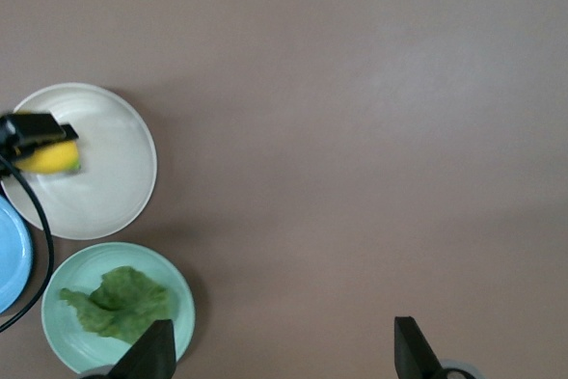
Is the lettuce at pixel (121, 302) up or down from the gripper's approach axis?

Down

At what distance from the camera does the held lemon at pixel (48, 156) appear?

434 mm

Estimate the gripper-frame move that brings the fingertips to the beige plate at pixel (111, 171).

Left 251 mm, up 42 mm, forward 338 mm

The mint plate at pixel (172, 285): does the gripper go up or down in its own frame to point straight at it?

Down

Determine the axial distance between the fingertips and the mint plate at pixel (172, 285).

323 mm

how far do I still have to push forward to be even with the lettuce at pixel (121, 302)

325 mm

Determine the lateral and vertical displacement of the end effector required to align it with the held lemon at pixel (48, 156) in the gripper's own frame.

Left 295 mm, up 63 mm

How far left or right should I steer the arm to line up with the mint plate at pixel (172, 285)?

Left 171 mm

